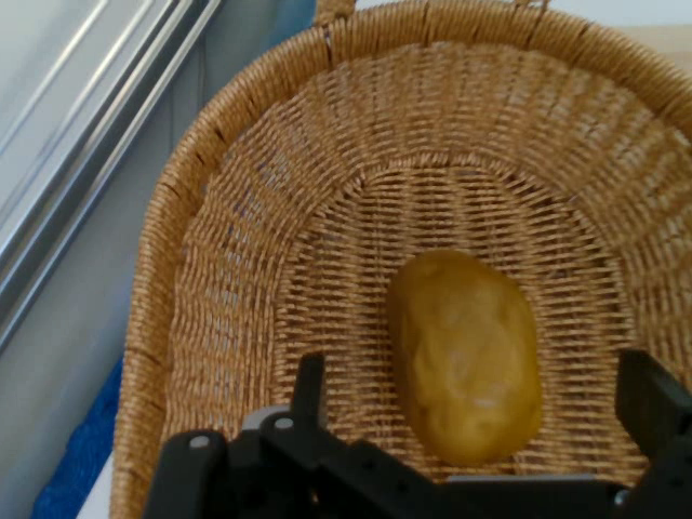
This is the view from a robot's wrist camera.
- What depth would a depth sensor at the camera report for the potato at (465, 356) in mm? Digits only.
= 261
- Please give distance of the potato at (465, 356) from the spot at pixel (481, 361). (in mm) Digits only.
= 7
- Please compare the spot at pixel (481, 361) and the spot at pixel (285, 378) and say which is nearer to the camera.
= spot at pixel (481, 361)
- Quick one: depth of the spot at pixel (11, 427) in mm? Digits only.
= 480
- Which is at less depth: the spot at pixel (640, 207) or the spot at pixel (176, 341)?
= spot at pixel (176, 341)
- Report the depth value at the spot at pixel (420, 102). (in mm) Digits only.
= 342
